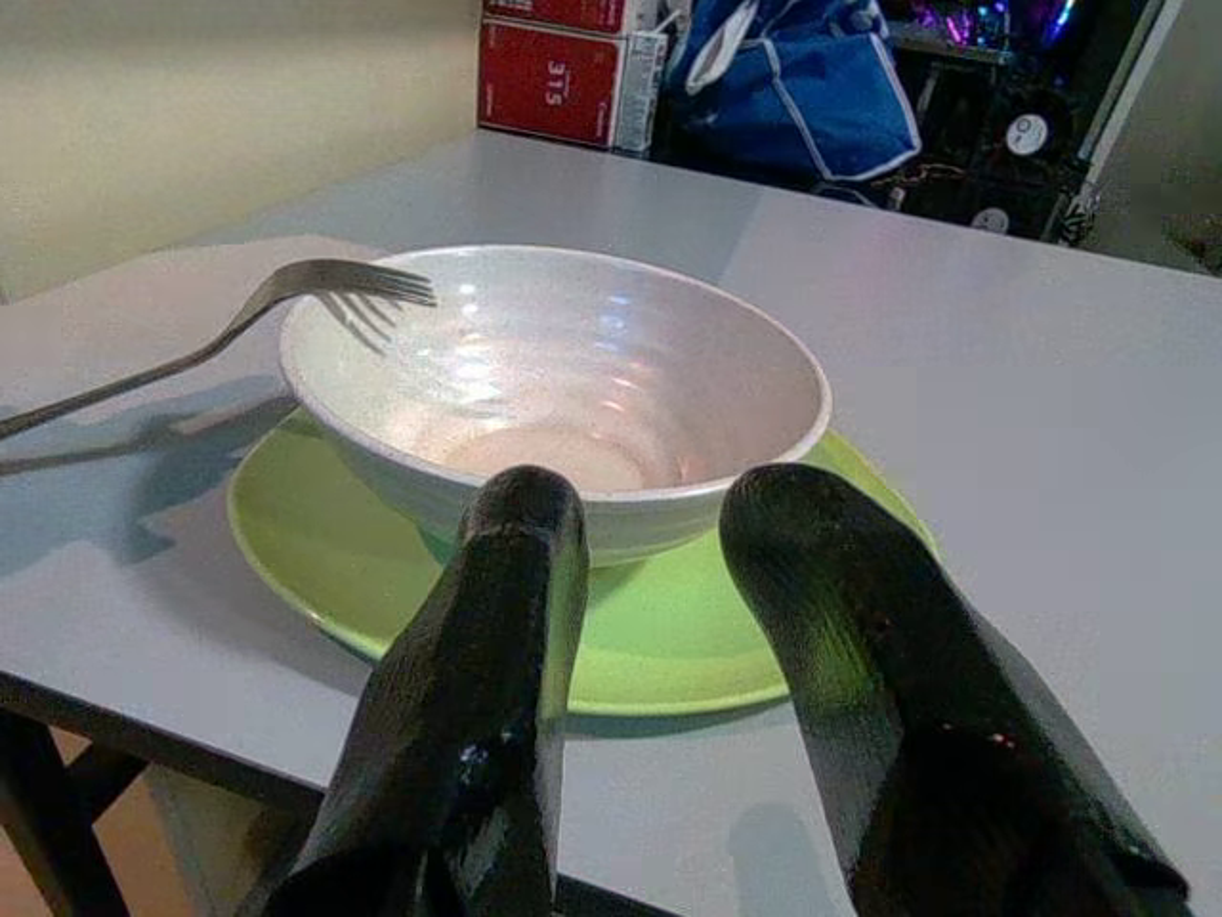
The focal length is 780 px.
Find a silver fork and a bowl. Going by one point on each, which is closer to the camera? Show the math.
Silver fork: pixel (319, 276), depth ≈ 23.8 cm
Bowl: pixel (617, 373), depth ≈ 28.7 cm
Compare the depths: 23.8 < 28.7
Closer: silver fork
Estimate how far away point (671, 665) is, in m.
0.209
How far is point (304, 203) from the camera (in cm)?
53.3
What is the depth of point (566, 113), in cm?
81.9
